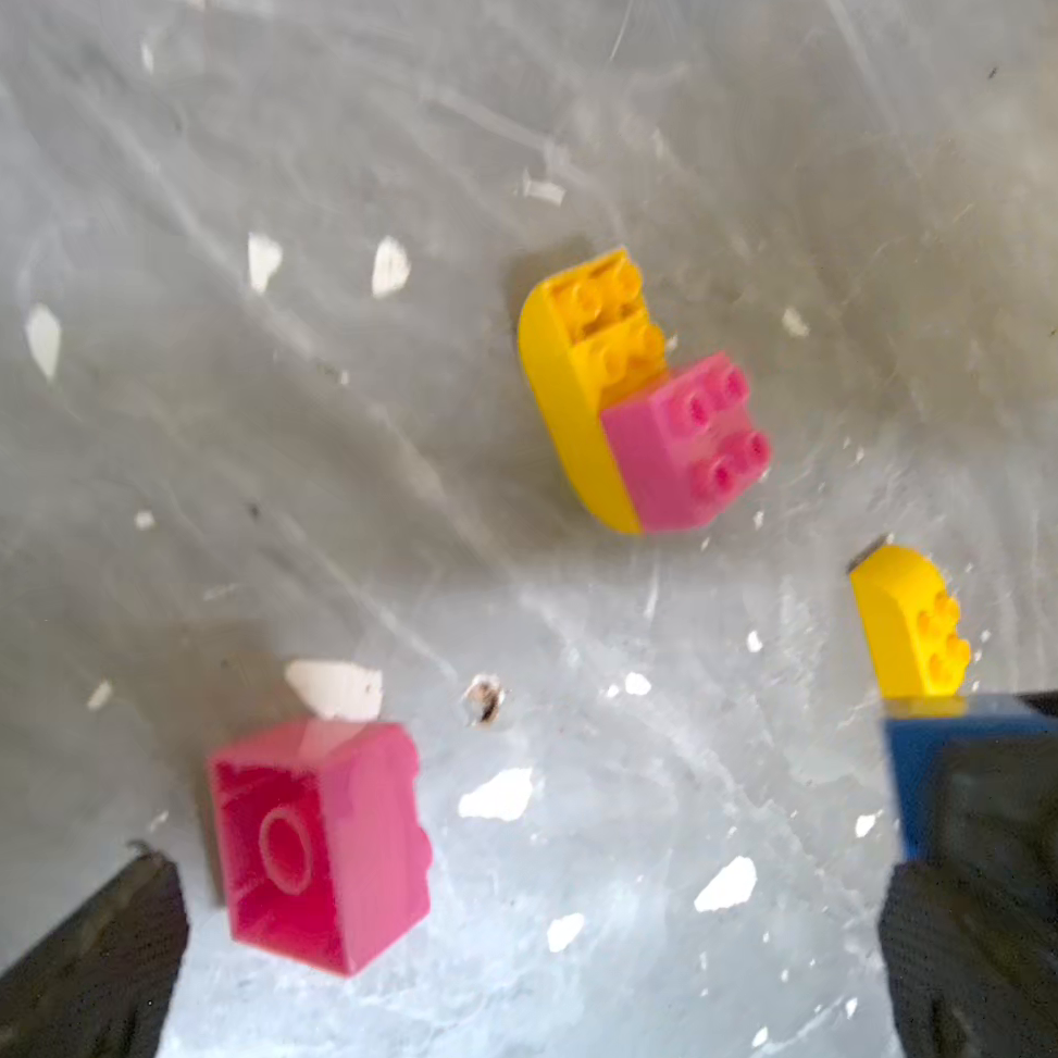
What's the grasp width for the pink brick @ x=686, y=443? 1.4 inches
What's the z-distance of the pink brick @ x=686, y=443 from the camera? 6.7 inches
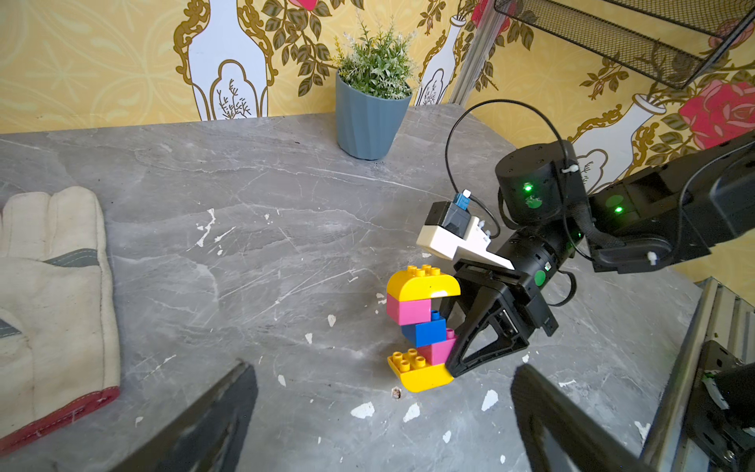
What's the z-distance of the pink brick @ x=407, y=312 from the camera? 8.6 inches
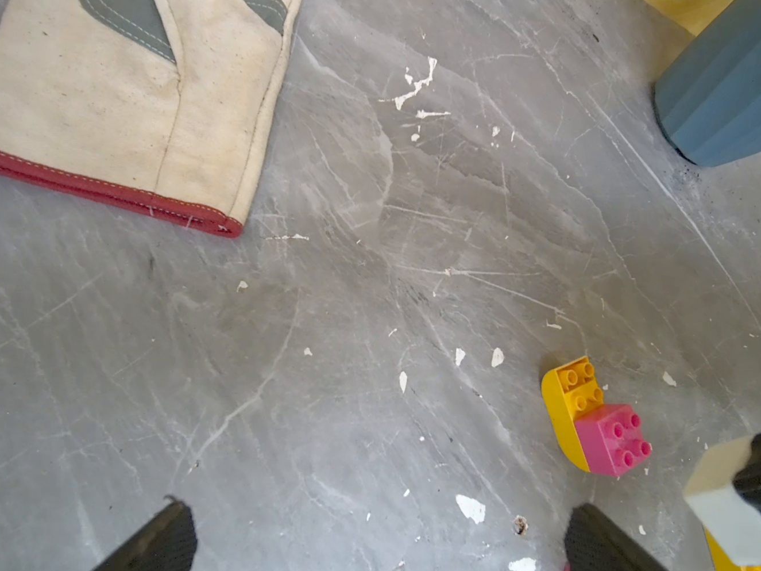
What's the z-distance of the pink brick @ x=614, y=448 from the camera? 9.1 inches
